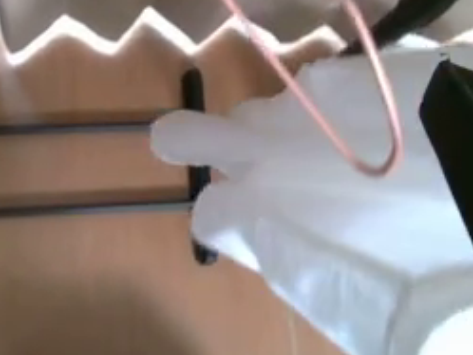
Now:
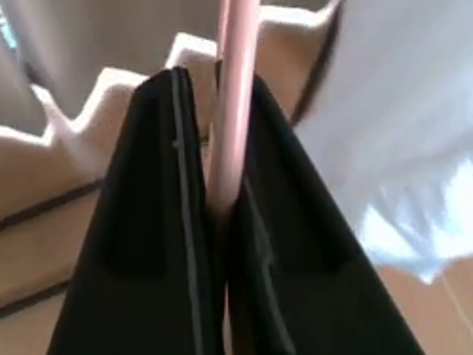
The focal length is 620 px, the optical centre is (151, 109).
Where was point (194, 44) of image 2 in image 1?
[157, 22]
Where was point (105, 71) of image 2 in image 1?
[63, 18]
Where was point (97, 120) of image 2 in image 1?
[37, 62]
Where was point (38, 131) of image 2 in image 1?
out of view
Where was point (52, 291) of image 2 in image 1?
out of view
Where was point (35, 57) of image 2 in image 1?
out of view
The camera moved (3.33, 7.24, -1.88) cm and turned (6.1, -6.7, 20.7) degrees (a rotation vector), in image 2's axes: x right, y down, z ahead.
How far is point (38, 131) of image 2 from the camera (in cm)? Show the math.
Same point in image 1: out of view, so can't triangulate
Depth by eye ≈ 126.4 cm
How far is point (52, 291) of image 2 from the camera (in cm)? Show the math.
Same point in image 1: out of view, so can't triangulate
Depth by eye ≈ 115.9 cm
